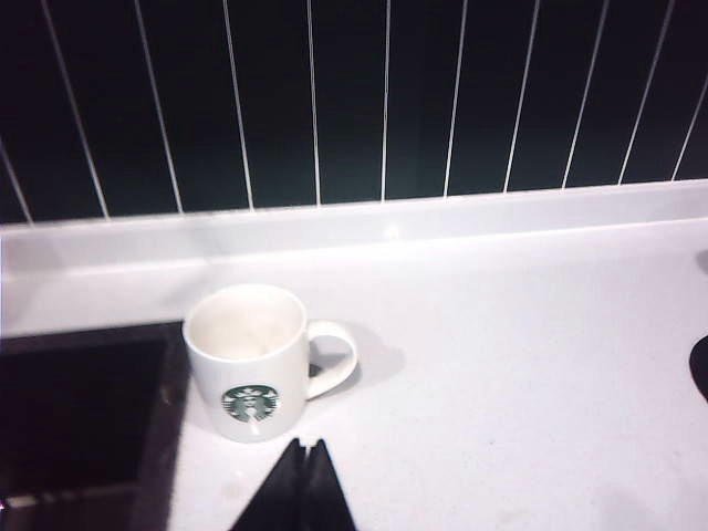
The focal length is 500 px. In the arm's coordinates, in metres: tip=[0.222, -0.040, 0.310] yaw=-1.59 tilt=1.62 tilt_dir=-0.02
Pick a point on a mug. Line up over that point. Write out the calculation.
Mug: pixel (252, 361)
Spot straight below the gripper: below the image
Gap right in the image ≈ -0.066 m
Gap up in the image ≈ 0.193 m
Image right, in the arm's axes = (cos(yaw), sin(yaw)) = (cos(-1.59), sin(-1.59)) = (-0.019, -1.000)
Image up, in the arm's axes = (-sin(yaw), cos(yaw)) = (1.000, -0.019)
Move = gap right * image right + gap up * image up = -0.066 * (-0.019, -1.000) + 0.193 * (1.000, -0.019) = (0.194, 0.062) m
New position = tip + move = (0.222, -0.040) + (0.194, 0.062) = (0.416, 0.022) m
Distance to move = sqrt(0.194^2 + 0.062^2) = 0.204 m
Lined up to begin with (within 0.02 m)? 0.204 >= 0.02, so no
